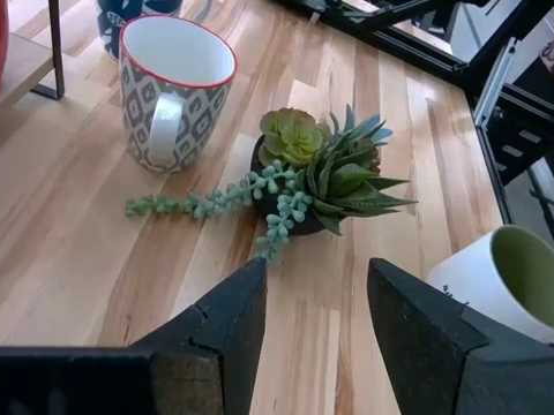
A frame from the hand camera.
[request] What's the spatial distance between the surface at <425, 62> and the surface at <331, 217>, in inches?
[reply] 20.4 inches.
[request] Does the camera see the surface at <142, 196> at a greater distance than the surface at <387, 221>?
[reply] No.
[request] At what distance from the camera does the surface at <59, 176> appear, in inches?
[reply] 11.8 inches.
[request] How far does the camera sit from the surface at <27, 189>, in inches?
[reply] 11.2 inches.
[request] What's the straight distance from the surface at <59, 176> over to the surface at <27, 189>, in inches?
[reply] 0.9 inches.
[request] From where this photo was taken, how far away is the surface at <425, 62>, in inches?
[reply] 26.1 inches.
